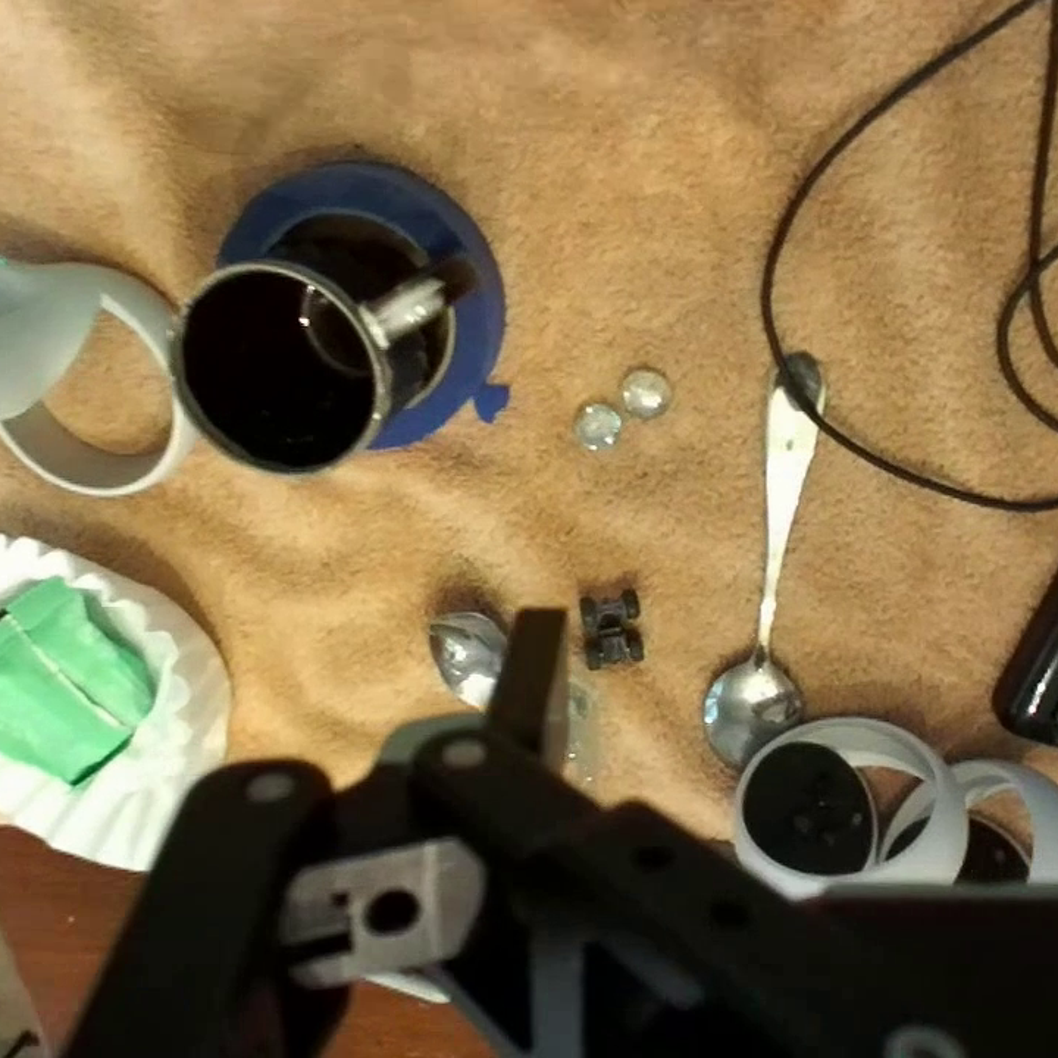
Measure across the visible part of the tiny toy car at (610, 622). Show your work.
True size ~ 3.2 cm
Edge pixels: (607, 594), (615, 666)
Apparent size = sqrt((615 - 607)**2 + (666 - 594)**2) = 72 px
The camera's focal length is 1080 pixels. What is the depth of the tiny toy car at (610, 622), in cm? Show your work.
Distance = focal length * true size / apparent size = 1080 * 3.2 / 72 = 48.0 cm
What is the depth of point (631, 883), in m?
0.09
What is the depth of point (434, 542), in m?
0.47
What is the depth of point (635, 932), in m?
0.08
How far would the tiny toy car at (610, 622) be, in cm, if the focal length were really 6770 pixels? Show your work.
Distance = focal length * true size / apparent size = 6770 * 3.2 / 72 = 300.9 cm
